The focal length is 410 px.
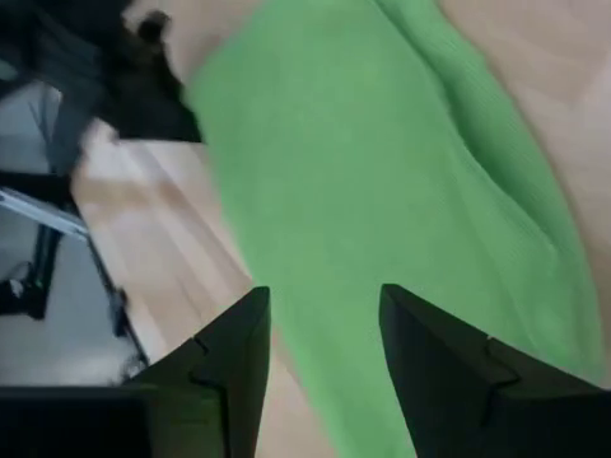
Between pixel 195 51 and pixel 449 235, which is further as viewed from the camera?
pixel 195 51

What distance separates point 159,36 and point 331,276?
234 mm

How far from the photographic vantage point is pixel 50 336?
0.734 m

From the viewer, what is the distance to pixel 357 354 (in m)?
0.241

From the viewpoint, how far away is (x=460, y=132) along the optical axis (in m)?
0.199

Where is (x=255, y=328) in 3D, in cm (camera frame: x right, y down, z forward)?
(-1.0, 1.9, 7.9)

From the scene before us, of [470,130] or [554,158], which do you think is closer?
[554,158]

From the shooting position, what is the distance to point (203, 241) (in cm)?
36.0

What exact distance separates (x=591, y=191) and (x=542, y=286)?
0.041 m

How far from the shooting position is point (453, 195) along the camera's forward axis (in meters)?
0.201

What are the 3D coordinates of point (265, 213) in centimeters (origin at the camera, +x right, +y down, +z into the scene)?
(-2.9, -1.1, 29.9)

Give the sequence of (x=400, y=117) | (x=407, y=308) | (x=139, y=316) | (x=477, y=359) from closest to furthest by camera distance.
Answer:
(x=477, y=359) < (x=407, y=308) < (x=400, y=117) < (x=139, y=316)

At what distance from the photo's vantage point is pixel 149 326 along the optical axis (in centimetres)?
43.5

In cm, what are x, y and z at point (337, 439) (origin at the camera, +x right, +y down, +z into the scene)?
(1.9, 12.8, 25.1)

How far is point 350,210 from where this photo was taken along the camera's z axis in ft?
0.805

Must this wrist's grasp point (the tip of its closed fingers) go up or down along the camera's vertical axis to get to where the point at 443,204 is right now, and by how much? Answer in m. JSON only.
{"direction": "up", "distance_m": 0.032}

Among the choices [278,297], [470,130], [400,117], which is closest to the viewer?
[470,130]

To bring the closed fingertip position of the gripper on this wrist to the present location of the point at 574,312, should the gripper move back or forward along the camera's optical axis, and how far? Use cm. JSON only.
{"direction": "forward", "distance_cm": 5.6}

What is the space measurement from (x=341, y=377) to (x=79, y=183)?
541 mm

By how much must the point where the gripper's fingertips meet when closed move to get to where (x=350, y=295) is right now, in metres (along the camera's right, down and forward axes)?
(0.022, 0.020, 0.136)

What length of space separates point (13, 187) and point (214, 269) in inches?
17.31

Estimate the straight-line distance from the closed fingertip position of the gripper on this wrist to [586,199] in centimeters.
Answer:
12.1

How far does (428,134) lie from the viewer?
0.210m

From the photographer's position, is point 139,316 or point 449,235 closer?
point 449,235

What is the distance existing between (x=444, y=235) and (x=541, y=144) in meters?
0.057

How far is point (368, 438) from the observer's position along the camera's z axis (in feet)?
0.771

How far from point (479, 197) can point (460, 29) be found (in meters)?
0.080
